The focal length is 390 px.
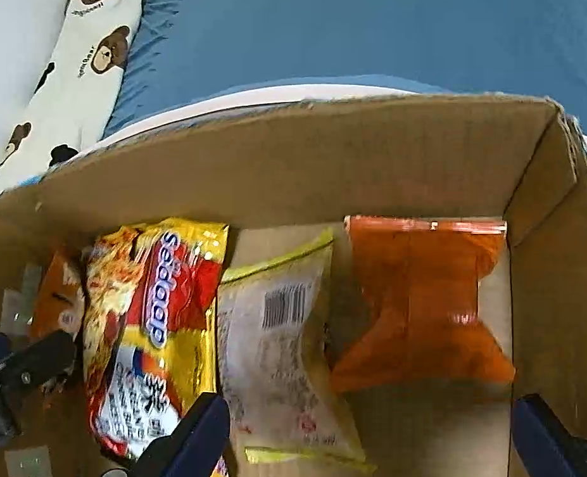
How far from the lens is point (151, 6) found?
97.2cm

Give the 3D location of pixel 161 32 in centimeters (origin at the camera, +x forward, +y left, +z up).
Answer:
(90.0, 37.7, 54.9)

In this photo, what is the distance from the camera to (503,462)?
0.548ft

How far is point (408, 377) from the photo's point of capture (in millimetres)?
177

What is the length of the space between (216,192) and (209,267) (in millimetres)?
55

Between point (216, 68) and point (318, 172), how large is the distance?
0.693 m

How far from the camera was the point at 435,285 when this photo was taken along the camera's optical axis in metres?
0.178

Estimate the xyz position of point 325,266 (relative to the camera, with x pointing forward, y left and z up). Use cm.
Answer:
(19.1, -1.6, -1.4)

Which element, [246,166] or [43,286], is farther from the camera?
[43,286]

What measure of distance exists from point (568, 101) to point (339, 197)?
55.0 centimetres

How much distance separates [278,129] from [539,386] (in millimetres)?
159

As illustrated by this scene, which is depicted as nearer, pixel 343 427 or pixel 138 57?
pixel 343 427

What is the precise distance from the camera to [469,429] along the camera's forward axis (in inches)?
7.11

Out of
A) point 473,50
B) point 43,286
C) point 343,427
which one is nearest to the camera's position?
point 343,427

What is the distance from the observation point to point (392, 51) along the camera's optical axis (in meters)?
0.616

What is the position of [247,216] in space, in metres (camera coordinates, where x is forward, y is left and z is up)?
(0.236, 0.028, 0.014)

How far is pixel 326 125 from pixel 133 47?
1.047 metres

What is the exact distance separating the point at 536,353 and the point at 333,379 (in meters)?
0.100

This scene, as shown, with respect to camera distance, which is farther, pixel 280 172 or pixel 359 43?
pixel 359 43

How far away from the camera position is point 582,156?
4.22 inches

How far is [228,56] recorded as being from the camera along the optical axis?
0.759 meters

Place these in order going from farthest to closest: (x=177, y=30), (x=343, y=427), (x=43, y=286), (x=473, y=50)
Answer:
(x=177, y=30)
(x=473, y=50)
(x=43, y=286)
(x=343, y=427)

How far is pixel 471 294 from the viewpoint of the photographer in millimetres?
171
